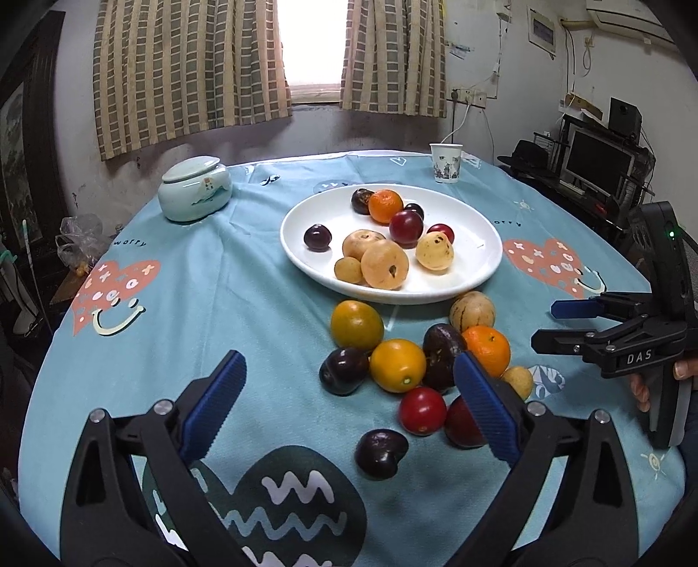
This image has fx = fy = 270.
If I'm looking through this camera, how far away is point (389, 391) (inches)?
6.2 inches
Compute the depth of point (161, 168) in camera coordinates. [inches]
35.4 inches
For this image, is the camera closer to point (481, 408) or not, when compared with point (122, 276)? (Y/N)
Y
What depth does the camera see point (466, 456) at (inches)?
5.1 inches
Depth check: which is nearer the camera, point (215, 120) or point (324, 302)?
point (324, 302)
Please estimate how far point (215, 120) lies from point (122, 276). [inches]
31.9 inches
